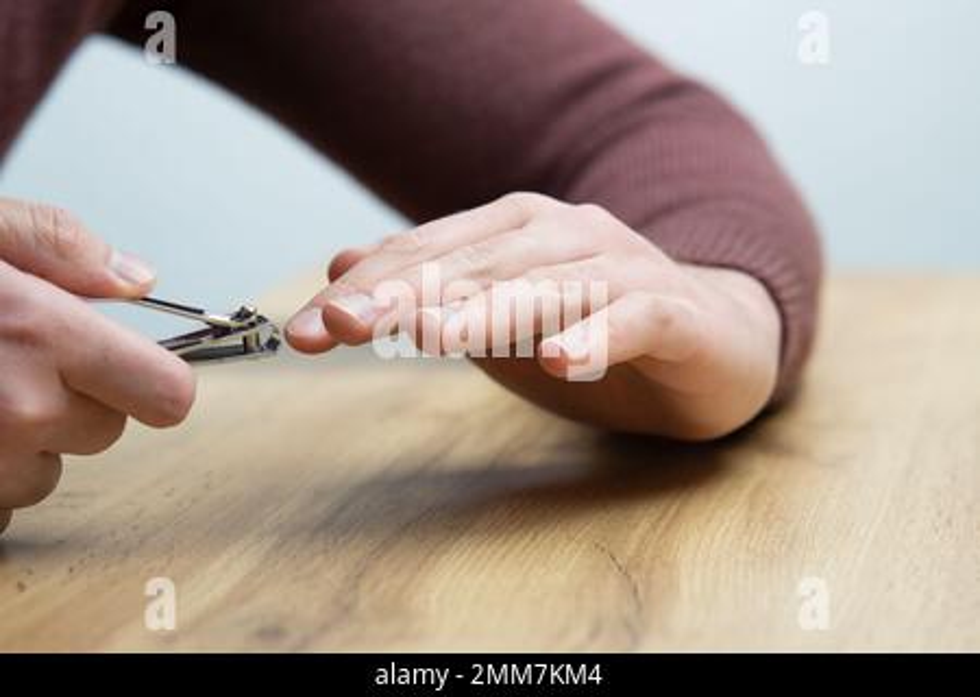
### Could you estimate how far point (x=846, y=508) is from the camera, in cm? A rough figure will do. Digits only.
67

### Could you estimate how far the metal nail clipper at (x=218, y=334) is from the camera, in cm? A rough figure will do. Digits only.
65

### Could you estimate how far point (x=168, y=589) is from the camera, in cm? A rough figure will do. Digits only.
61

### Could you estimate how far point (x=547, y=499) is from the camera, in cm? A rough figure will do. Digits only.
69

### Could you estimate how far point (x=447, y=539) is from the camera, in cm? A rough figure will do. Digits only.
65

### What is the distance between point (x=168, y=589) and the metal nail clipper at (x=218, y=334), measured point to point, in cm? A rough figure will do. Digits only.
8

